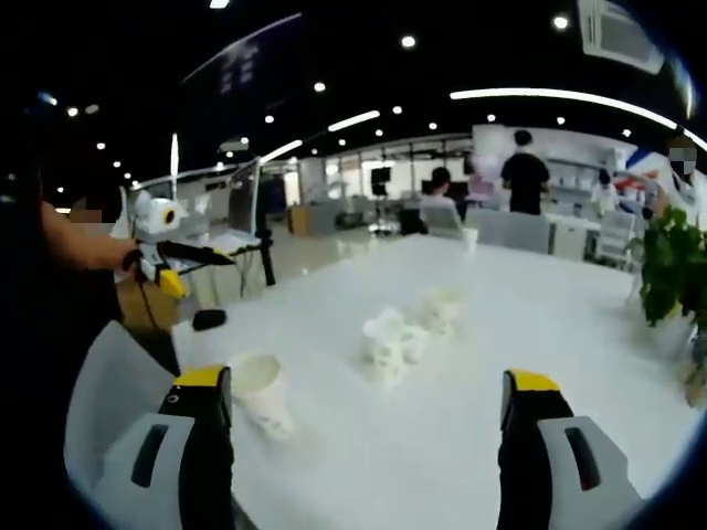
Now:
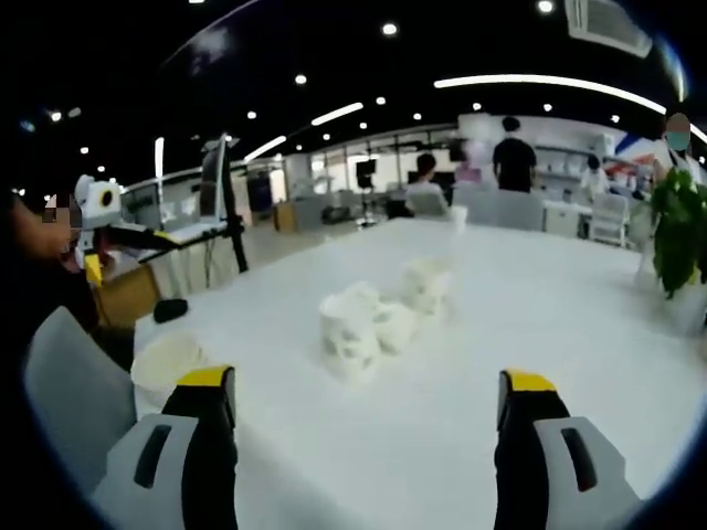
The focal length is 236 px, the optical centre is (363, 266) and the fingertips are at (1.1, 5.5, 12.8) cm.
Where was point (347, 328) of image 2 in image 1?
[383, 345]
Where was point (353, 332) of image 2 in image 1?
[387, 348]
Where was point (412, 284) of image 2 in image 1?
[428, 308]
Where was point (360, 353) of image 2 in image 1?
[390, 364]
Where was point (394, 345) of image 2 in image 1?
[414, 357]
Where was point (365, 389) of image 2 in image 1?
[394, 393]
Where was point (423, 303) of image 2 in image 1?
[437, 324]
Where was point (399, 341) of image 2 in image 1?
[417, 354]
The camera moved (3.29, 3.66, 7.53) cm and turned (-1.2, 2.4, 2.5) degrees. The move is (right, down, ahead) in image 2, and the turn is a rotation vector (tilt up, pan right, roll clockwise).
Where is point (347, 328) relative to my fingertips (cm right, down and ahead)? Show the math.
Match in image 1: (383, 345)
Lens distortion: too large to triangulate
Depth ≈ 21.6 cm
Right of the camera = (x − centre x) × depth / focal length = (347 − 363) × 21.6 / 236 = -1.5 cm
Down from the camera = (y − centre y) × depth / focal length = (328 − 266) × 21.6 / 236 = 5.7 cm
Offset = (right, down, depth) − fingertips = (-1.5, 5.7, 21.6) − (1.1, 5.5, 12.8) = (-2.6, 0.2, 8.8) cm
Between the fingers? no
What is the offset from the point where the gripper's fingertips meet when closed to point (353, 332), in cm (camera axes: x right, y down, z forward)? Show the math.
Match in image 1: (387, 348)
Lens distortion: too large to triangulate
Depth ≈ 21.8 cm
Right of the camera = (x − centre x) × depth / focal length = (353 − 363) × 21.8 / 236 = -0.9 cm
Down from the camera = (y − centre y) × depth / focal length = (332 − 266) × 21.8 / 236 = 6.1 cm
Offset = (right, down, depth) − fingertips = (-0.9, 6.1, 21.8) − (1.1, 5.5, 12.8) = (-2.0, 0.6, 9.0) cm
Between the fingers? no
